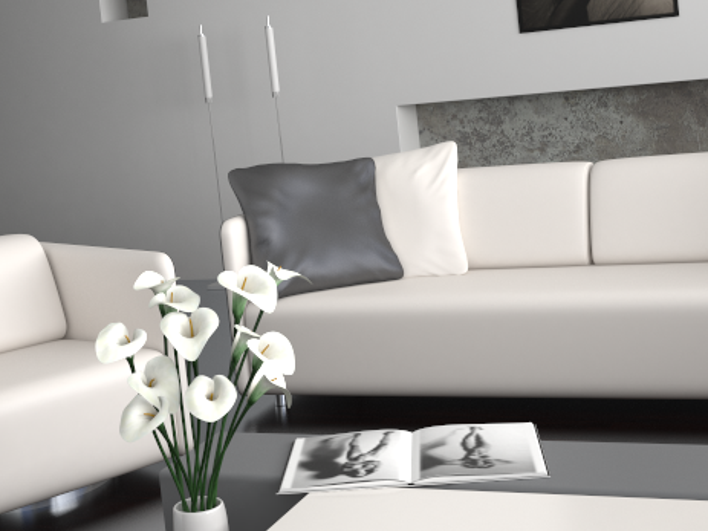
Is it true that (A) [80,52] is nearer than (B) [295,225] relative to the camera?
No

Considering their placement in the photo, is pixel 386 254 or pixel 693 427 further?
pixel 386 254

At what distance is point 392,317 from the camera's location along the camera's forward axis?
4.38m

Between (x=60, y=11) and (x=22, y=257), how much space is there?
3.59 metres

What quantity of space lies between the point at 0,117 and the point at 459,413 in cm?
441

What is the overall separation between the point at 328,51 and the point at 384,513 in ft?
15.1

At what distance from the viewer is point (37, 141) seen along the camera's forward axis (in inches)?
305

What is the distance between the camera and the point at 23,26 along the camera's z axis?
301 inches

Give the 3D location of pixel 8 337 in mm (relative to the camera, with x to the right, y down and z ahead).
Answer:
(-1085, 227, 4188)

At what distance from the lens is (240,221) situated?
4602mm

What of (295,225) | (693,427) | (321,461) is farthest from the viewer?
(295,225)

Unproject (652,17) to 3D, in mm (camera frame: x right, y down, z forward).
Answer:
(1370, -1146, 6278)

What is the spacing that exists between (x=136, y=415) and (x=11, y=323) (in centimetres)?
182

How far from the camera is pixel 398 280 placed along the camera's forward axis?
472 centimetres

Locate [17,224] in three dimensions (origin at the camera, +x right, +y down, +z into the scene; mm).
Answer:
(-2008, -242, 7918)

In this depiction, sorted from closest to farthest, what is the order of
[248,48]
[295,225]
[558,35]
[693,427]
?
1. [693,427]
2. [295,225]
3. [558,35]
4. [248,48]

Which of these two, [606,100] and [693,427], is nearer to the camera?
[693,427]

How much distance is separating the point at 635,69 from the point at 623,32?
180mm

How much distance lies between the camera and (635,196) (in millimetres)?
4653

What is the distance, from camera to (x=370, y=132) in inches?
273

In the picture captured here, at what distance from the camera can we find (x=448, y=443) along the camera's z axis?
2.98 m

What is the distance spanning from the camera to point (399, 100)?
269 inches

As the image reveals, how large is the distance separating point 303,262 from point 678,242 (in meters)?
1.24
